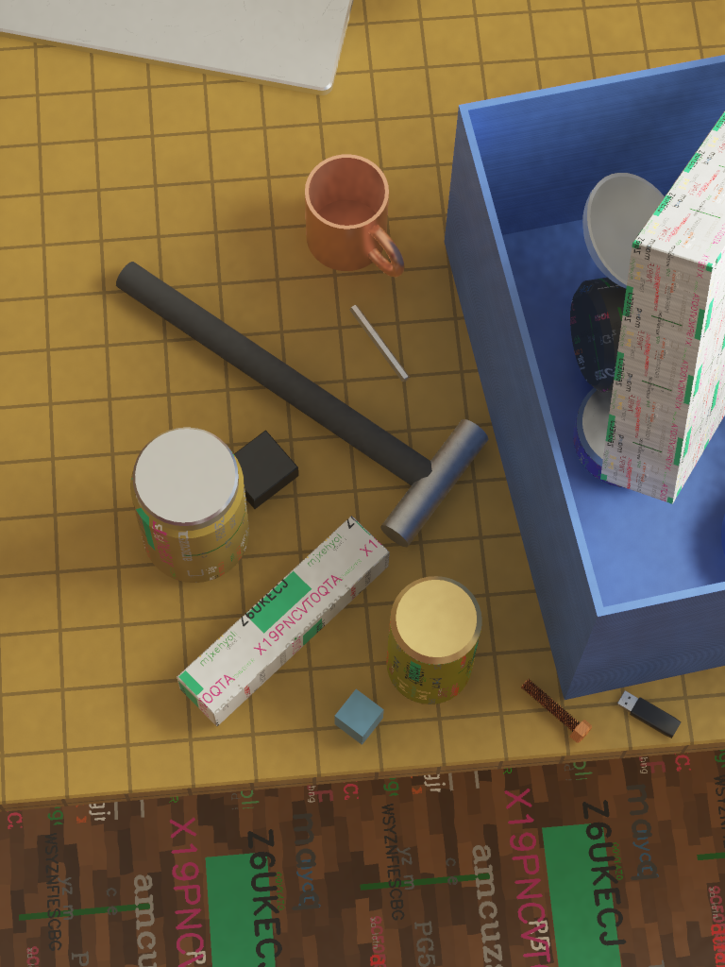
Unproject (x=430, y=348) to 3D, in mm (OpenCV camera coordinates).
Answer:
(56, -109, 1729)

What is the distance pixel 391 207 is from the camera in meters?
1.774

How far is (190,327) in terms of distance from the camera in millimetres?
1710

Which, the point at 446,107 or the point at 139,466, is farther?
the point at 446,107

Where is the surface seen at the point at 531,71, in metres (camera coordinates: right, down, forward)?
(0.144, -0.353, 1.821)

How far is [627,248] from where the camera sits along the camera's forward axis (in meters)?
1.634

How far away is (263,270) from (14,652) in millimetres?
376

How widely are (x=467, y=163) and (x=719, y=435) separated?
31.6cm

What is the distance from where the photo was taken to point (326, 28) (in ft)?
5.968

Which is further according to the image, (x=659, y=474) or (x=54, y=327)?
(x=54, y=327)

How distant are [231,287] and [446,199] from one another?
19.6cm

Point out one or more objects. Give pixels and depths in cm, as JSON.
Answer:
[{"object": "hammer", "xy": [320, 406], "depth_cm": 168.3}]

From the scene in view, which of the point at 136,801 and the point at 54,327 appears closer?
the point at 54,327

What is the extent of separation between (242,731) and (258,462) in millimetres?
212

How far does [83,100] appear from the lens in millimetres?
1805

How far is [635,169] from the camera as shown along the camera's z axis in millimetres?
1704

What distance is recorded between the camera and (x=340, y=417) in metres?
1.680

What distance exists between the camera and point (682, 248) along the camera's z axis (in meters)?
1.327
